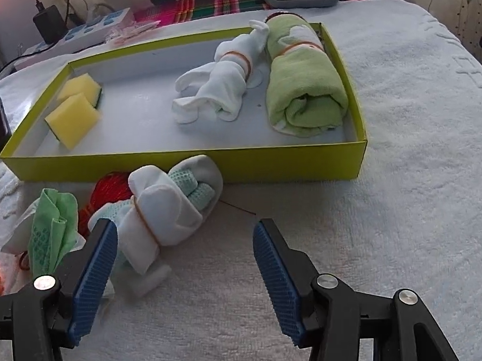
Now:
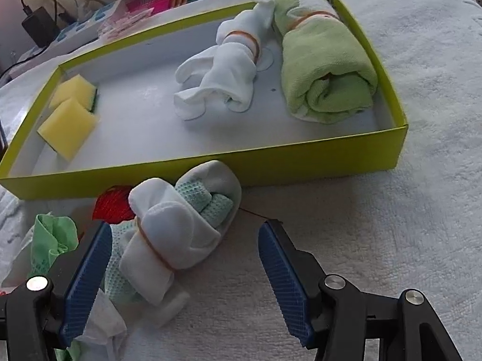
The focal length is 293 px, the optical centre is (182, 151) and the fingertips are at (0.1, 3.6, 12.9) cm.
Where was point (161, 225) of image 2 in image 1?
[154, 203]
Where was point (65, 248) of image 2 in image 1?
[64, 221]
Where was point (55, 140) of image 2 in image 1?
[60, 129]
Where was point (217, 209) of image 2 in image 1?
[202, 195]
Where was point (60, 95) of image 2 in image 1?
[69, 90]
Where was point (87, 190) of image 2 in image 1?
[87, 175]
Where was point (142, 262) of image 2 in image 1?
[134, 235]
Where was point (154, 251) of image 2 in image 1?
[146, 226]
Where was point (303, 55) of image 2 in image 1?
[286, 77]
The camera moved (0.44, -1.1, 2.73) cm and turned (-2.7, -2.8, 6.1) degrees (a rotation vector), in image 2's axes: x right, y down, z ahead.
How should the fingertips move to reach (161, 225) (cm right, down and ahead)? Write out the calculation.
Match in image 1: (154, 203)
Lens distortion: small
With the camera's turn undone = (154, 203) rotated by (2.7, 2.8, -6.1) degrees = (173, 191)
Shift in y = 191 − 225 = -34 px
Pixels from centre = 191 − 151 = 40 px
Depth = (focal length × move down − pixels from centre × move ahead) ÷ shift = (293 × (-1.1) − 40 × 2.73) ÷ (-34) = (-322.3 − 109.2) ÷ (-34) = -431.5 ÷ (-34) = 12.7 cm
Right of the camera = (x − centre x) × depth ÷ focal length = (161 − 182) × 12.7 ÷ 293 = -0.9 cm
Down from the camera = (y − centre y) × depth ÷ focal length = (225 − 151) × 12.7 ÷ 293 = 3.2 cm
Offset = (right, down, depth) − fingertips = (-0.9, 3.2, 12.7) − (0.1, 3.6, 12.9) = (-1.0, -0.4, -0.2) cm
Between the fingers? yes
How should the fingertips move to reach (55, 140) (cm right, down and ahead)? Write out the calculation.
Match in image 1: (60, 129)
Lens distortion: small
With the camera's turn undone = (60, 129) rotated by (2.7, 2.8, -6.1) degrees = (74, 128)
Shift in x = 74 − 55 = 19 px
Pixels from centre = 74 − 182 = -108 px
Depth = (focal length × move right − pixels from centre × move ahead) ÷ shift = (293 × 0.44 − (-108) × 2.73) ÷ 19 = (128.92 − (-294.84)) ÷ 19 = 423.76 ÷ 19 = 22.3 cm
Right of the camera ≈ -10.3 cm
Down from the camera ≈ -0.9 cm
Offset = (right, down, depth) − fingertips = (-10.3, -0.9, 22.3) − (0.1, 3.6, 12.9) = (-10.4, -4.5, 9.4) cm
Between the fingers? no
